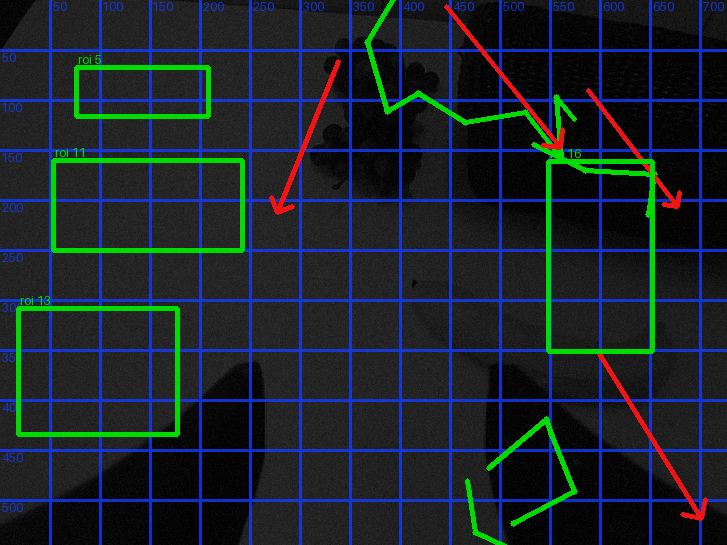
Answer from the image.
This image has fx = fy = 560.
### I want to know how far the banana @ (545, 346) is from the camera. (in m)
0.352

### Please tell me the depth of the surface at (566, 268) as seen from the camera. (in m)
0.440

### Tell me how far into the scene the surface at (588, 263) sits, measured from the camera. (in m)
0.447

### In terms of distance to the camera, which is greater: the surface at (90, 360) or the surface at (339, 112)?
surface at (339, 112)

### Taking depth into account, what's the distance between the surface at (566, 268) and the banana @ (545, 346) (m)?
0.109

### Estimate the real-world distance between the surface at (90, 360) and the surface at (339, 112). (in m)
0.308

